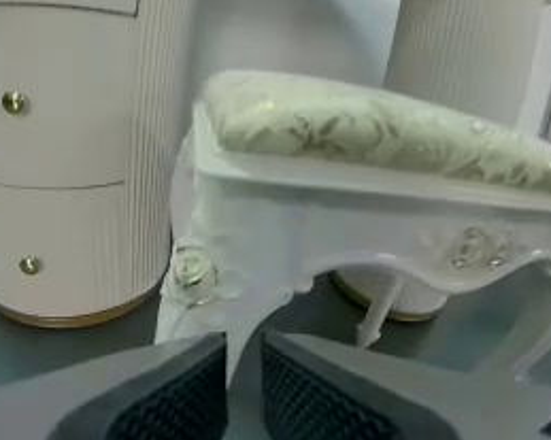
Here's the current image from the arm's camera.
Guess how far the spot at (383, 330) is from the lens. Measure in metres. 0.66
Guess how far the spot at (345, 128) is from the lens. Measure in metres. 0.14
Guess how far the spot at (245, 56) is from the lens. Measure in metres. 0.78
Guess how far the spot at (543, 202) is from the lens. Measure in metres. 0.19
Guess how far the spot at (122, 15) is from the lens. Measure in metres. 0.30
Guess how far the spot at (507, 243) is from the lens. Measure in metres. 0.20
